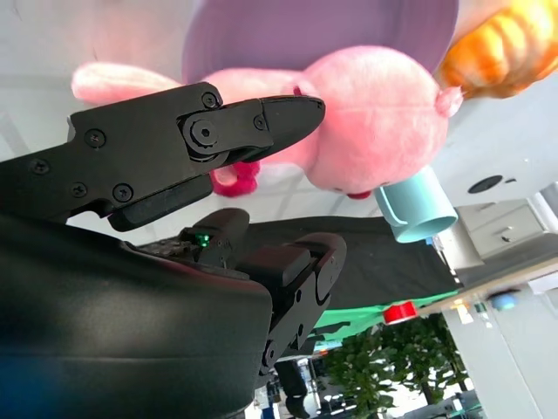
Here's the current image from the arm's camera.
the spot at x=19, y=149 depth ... 0.28 m
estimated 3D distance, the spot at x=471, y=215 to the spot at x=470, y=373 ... 0.97 m
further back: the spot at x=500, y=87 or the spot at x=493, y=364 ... the spot at x=493, y=364
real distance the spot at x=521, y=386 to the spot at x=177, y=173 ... 2.29 m
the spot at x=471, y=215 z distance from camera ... 1.73 m
